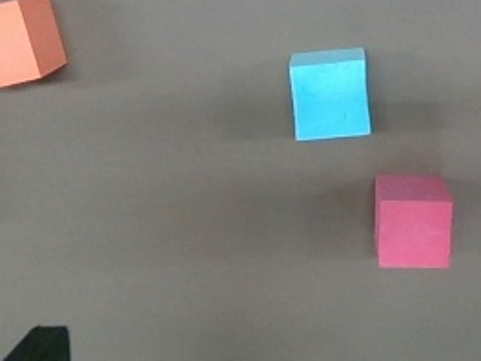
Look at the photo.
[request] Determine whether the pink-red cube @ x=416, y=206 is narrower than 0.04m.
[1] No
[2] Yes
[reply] 1
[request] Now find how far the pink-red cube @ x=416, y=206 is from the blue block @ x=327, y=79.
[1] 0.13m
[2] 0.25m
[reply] 1
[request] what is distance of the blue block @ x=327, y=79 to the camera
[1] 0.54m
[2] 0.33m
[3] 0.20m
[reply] 1
